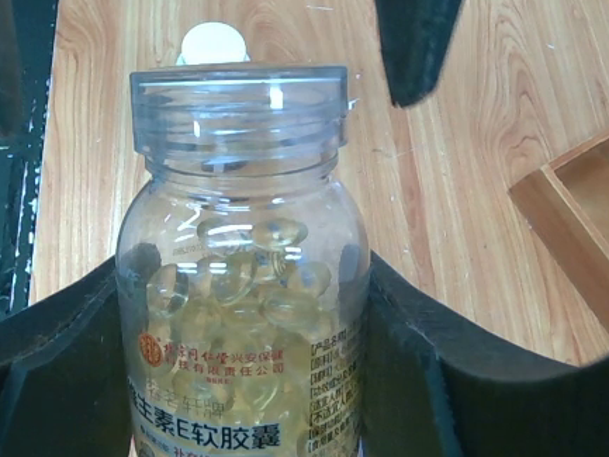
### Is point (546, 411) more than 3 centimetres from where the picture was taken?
yes

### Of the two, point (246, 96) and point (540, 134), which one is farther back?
point (540, 134)

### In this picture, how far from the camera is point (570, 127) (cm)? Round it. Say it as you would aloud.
forty-four centimetres

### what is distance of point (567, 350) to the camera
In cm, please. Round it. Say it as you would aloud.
thirty-nine centimetres

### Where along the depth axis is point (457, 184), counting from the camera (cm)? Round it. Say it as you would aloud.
forty-two centimetres

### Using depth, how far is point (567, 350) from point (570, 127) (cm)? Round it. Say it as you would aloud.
eighteen centimetres

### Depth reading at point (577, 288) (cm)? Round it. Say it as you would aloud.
forty centimetres

